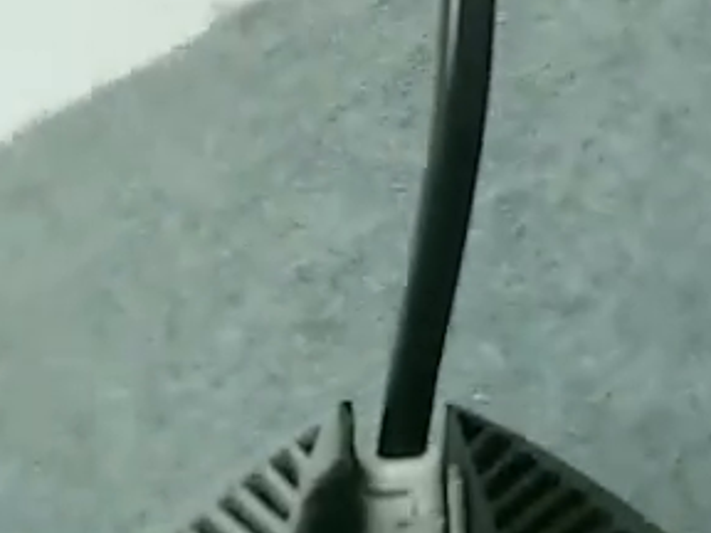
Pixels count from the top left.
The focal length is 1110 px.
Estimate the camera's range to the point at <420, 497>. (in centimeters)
I'd say 12.7 centimeters.
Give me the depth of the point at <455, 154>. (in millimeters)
The depth is 117 millimeters.
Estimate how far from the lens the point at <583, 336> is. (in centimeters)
Looks like 25.5 centimeters.
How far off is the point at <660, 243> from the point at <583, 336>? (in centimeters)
Approximately 3.2 centimeters.
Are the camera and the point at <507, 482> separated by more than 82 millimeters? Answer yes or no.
Yes
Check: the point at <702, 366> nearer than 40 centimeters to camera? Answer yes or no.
Yes
